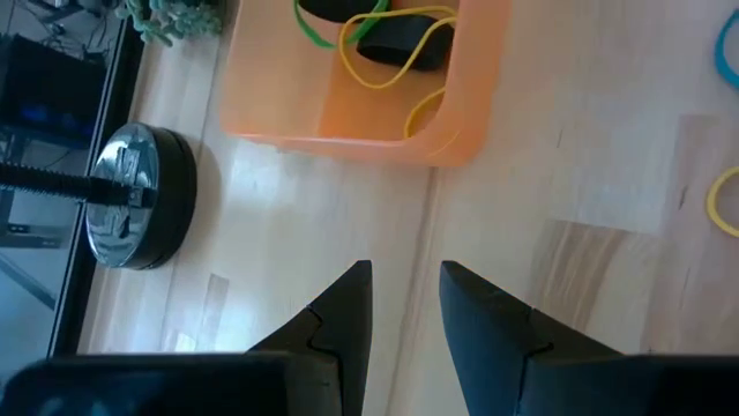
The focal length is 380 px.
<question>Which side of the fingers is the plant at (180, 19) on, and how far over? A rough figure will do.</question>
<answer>16 centimeters left</answer>
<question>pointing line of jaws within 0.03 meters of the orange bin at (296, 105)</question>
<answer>No</answer>
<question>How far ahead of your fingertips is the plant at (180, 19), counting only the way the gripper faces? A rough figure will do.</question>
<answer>23 centimeters</answer>
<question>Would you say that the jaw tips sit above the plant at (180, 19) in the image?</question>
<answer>No</answer>
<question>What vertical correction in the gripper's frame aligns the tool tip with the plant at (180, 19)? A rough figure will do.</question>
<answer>10 centimeters up</answer>
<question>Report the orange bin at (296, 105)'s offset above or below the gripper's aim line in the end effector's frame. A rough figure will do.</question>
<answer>4 centimeters up</answer>
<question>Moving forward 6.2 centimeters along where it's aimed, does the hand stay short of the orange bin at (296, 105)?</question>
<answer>Yes</answer>
